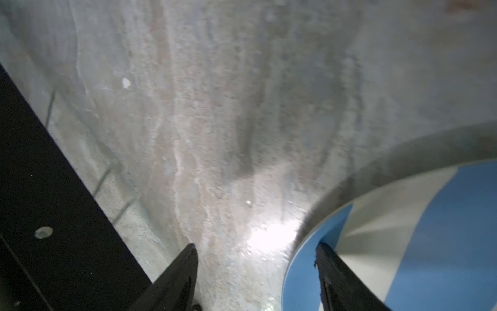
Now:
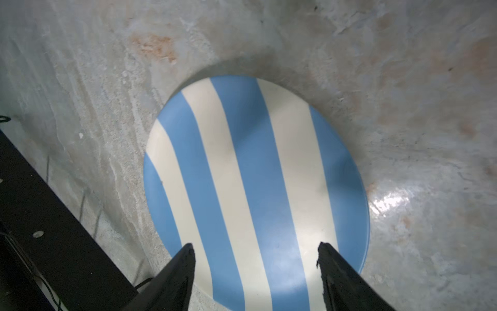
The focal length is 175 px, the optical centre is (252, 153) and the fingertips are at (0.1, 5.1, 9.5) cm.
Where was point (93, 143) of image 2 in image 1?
[147, 105]
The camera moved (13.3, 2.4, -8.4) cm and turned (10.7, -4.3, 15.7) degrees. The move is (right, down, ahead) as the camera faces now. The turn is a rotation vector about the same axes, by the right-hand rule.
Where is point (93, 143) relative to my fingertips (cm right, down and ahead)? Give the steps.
Same point in image 1: (147, 105)
Lens distortion: small
With the camera's turn undone = (147, 105) rotated by (-10.7, 4.3, -15.7) degrees = (162, 166)
Shift in x = 162 - 93 = 69 px
Pixels from centre = 162 - 252 = -90 px
Depth = (focal length * move right - pixels from centre * move ahead) / shift = (175 * 13.3 - (-90) * (-8.4)) / 69 = (2327.5 - 756) / 69 = 1571.5 / 69 = 22.8 cm
Right of the camera ~ -21.0 cm
Down from the camera ~ -1.2 cm
Offset = (right, down, depth) - fingertips = (-21.0, -1.2, 22.8) - (0.1, 5.1, 9.5) = (-21.1, -6.3, 13.3) cm
Is that point where the fingertips would close? no
